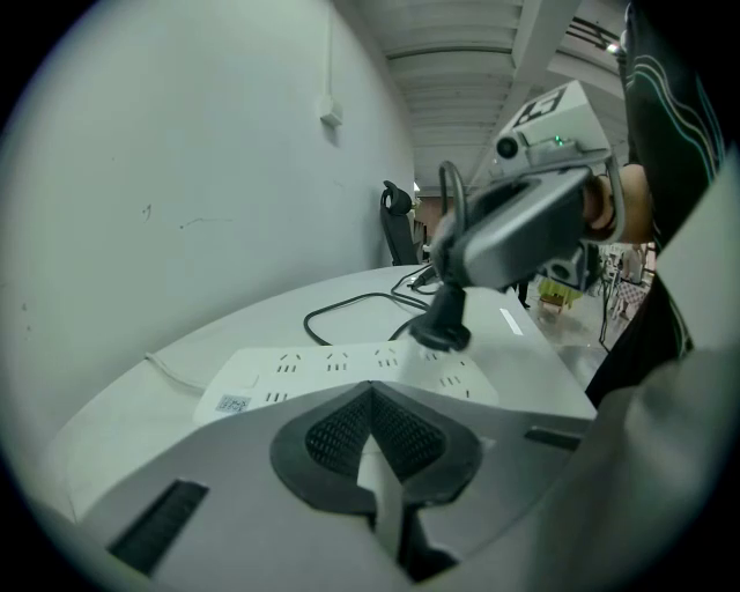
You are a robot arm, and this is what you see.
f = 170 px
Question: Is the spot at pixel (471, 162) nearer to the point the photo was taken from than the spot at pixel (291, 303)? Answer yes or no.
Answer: no

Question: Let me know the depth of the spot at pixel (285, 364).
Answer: 13.3 centimetres

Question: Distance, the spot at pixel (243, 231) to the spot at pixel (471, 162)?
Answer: 470.8 centimetres

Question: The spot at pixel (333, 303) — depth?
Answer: 32.7 centimetres

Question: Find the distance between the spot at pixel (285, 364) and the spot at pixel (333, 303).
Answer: 19.9 centimetres

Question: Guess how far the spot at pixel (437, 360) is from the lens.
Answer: 13.9 centimetres

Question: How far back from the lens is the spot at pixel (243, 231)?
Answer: 30.9 centimetres

